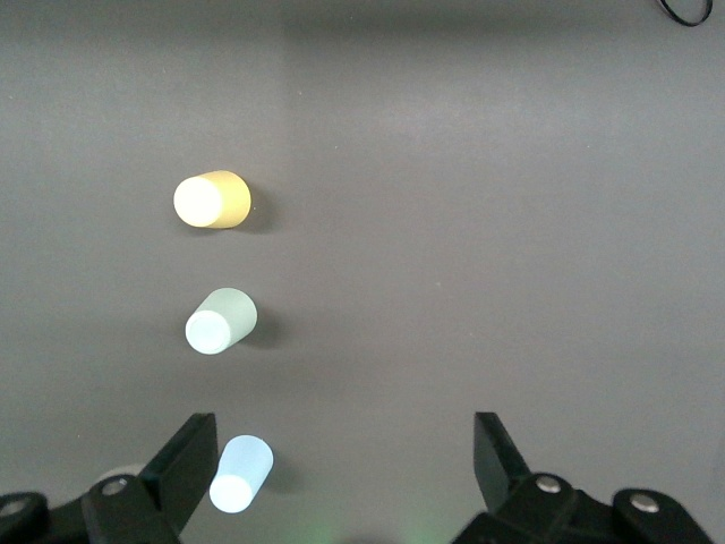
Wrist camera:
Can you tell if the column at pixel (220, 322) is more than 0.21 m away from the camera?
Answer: yes
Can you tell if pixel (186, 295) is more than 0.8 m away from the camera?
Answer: no
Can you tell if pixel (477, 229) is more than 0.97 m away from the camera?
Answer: no
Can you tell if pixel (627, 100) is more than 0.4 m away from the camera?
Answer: yes
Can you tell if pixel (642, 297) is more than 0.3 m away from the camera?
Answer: yes
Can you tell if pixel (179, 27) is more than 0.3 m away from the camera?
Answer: yes
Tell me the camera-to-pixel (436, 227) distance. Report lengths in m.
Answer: 0.584
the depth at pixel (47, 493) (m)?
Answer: 0.678
